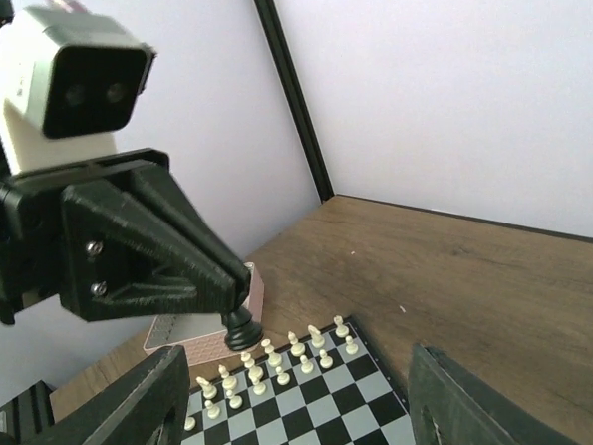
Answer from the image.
Input: Is point (299, 65) in excess of 38 cm from the lens?
Output: yep
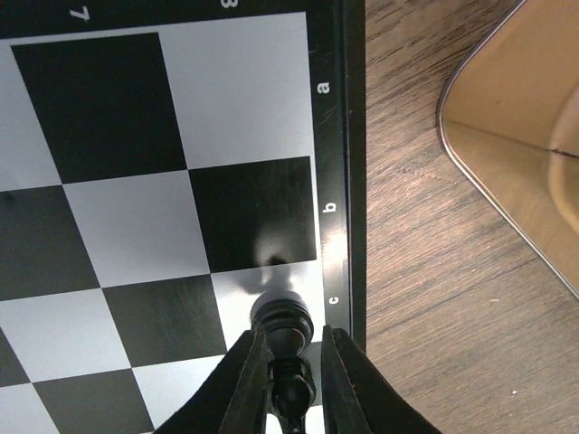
Input: Is point (431, 116) in excess of 7 cm from the lens?
Output: yep
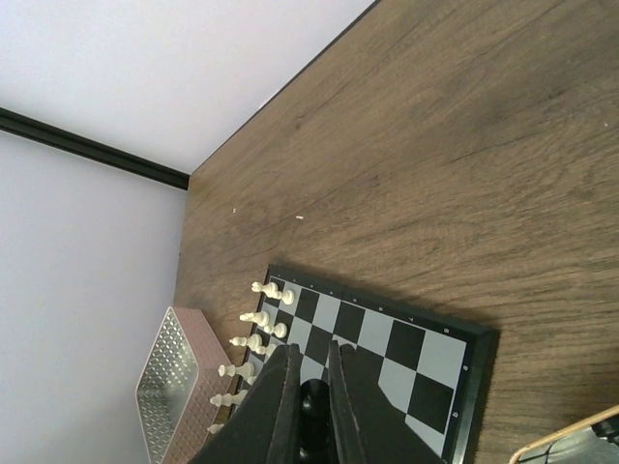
Input: Is point (444, 201) in excess of 70 cm from the lens?
Output: nope
